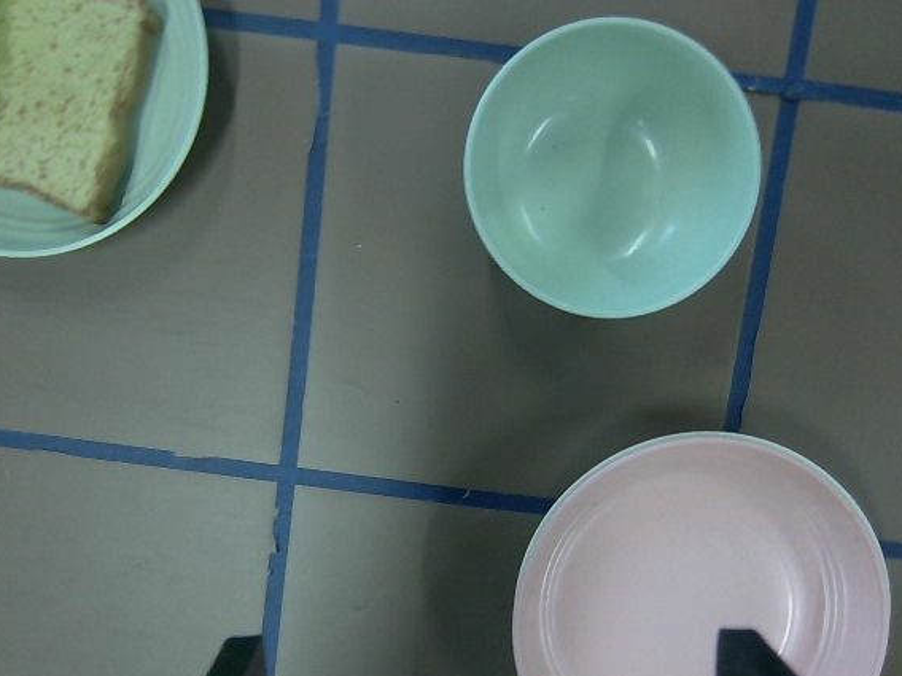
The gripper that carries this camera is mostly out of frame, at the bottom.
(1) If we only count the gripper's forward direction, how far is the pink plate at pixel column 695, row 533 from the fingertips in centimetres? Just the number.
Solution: 25.1
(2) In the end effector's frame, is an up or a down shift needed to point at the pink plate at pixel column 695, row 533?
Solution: down
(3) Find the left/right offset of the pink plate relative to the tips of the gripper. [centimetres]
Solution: right 13.6
